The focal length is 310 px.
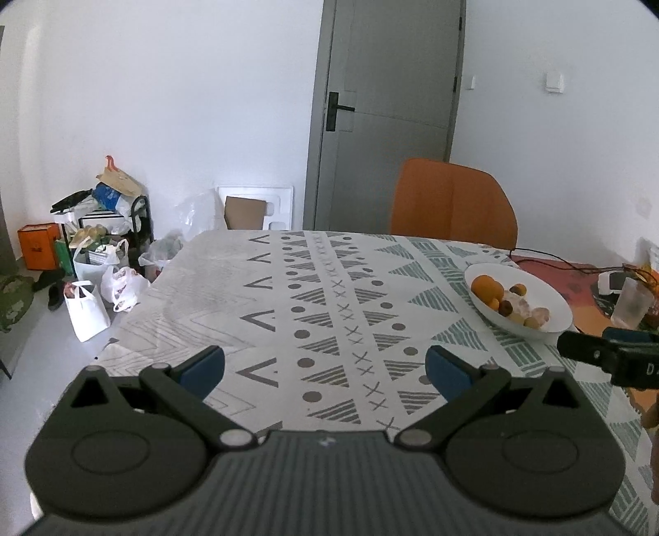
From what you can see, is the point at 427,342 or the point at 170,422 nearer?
the point at 170,422

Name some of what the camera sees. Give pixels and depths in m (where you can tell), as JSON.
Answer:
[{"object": "grey door", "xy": [387, 111], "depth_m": 1.598}, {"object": "clear cup", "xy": [628, 301]}]

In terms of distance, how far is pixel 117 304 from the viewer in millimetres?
1320

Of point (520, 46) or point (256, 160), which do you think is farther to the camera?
point (256, 160)

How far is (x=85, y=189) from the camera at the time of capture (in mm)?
1543

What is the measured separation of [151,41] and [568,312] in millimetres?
2207

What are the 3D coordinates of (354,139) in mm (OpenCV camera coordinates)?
(158, -796, 1663)

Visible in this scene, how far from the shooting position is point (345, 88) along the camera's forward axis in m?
1.51

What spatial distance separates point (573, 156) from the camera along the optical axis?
81.1cm

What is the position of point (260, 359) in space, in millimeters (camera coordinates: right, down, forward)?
(-73, 91, 320)

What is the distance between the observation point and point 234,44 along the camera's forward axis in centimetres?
131.0

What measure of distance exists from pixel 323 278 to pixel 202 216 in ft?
4.45

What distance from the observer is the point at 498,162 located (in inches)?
50.86

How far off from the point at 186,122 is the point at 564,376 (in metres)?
1.92

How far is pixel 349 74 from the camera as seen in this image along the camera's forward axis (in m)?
1.47

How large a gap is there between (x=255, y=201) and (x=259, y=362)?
5.114 ft

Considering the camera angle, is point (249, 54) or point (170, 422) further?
point (249, 54)

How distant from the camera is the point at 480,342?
0.37m
